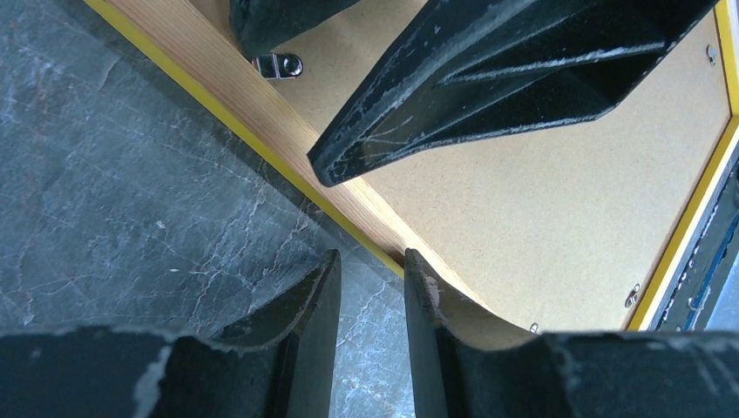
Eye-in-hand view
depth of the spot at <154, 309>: 12 cm.
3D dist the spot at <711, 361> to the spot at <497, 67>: 6 cm.
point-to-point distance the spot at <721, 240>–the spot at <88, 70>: 58 cm.
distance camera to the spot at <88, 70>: 10 cm.
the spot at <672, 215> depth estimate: 31 cm.
